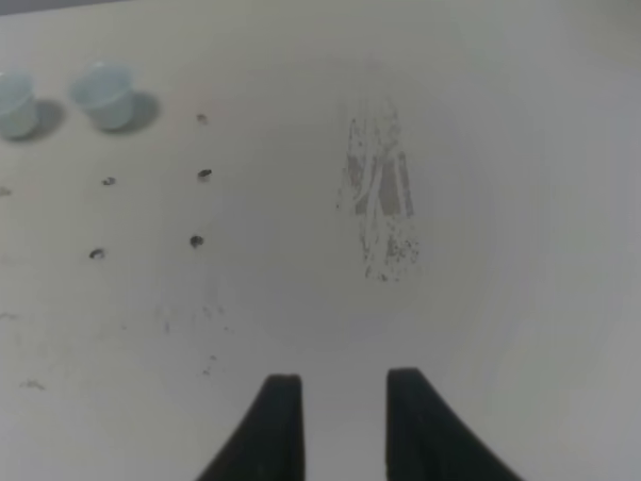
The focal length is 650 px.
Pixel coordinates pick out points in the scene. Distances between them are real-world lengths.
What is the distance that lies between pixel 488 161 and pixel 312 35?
0.23 meters

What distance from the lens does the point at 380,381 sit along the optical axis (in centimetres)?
39.9

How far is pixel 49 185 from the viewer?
0.53 metres

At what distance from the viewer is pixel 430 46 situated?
23.88 inches

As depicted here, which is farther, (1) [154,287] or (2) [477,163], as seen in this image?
(2) [477,163]

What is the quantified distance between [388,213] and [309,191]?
6.5cm

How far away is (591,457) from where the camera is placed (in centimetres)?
10.1

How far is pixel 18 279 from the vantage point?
0.47 m

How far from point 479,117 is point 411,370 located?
242mm

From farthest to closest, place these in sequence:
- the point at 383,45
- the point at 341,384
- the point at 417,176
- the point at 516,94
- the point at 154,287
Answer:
the point at 383,45, the point at 516,94, the point at 417,176, the point at 154,287, the point at 341,384

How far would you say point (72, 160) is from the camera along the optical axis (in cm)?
54.5

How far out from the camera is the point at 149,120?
570 mm

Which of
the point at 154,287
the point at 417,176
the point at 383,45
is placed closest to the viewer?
the point at 154,287

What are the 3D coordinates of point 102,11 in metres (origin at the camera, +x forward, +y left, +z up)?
(0.686, 0.229, 0.241)

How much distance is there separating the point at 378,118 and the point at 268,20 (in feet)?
0.61

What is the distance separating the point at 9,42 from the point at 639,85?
59.9 cm

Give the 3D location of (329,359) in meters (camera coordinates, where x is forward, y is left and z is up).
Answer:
(0.411, -0.006, -0.075)

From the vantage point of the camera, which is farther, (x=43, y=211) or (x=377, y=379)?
(x=43, y=211)

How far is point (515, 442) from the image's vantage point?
0.37 metres

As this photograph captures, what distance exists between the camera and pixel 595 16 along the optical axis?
616mm

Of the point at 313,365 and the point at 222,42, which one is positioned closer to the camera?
the point at 313,365

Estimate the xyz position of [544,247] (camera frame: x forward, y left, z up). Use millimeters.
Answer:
(454, -155, -5)

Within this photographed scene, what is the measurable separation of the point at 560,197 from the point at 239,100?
28.3 cm
